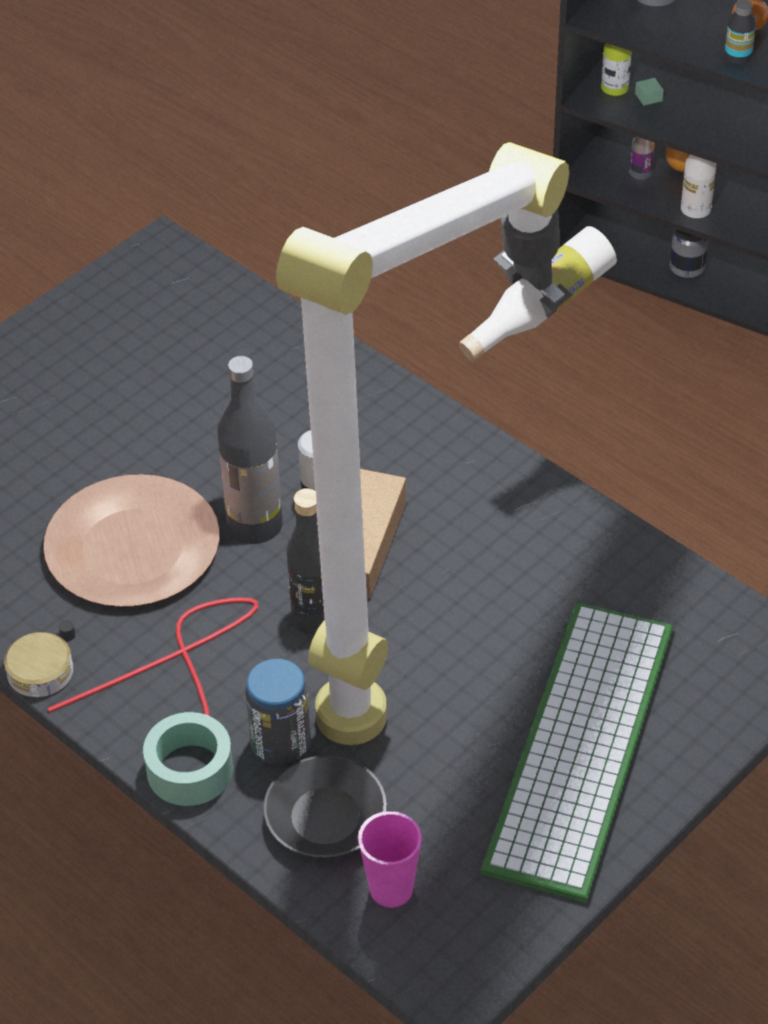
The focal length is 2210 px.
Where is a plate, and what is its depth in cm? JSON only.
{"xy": [131, 540], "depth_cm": 300.2}
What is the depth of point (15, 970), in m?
3.374
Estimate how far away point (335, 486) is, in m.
2.435
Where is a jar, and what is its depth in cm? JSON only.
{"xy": [278, 712], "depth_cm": 266.8}
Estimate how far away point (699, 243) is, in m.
4.314
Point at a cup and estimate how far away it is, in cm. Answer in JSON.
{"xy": [390, 856], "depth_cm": 262.1}
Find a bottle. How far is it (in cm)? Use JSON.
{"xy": [526, 297], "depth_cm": 279.2}
